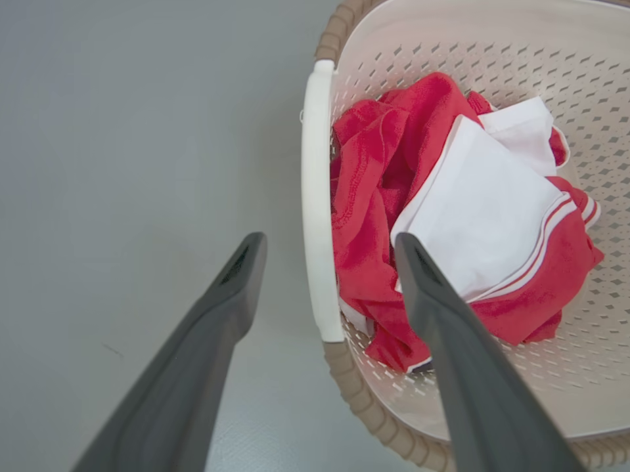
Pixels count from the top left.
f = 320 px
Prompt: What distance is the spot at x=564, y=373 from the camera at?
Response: Somewhere near 0.194m.

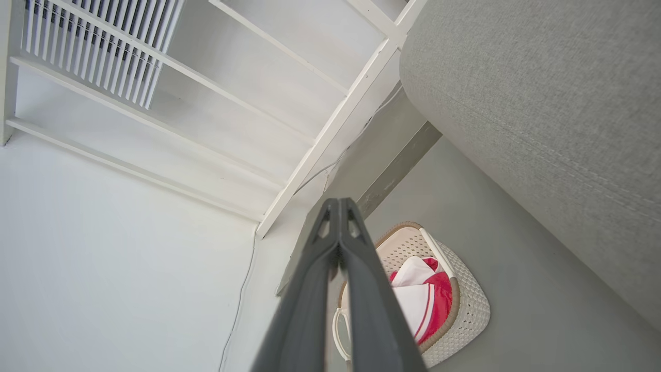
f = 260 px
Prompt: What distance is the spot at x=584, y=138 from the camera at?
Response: Somewhere near 0.153m.

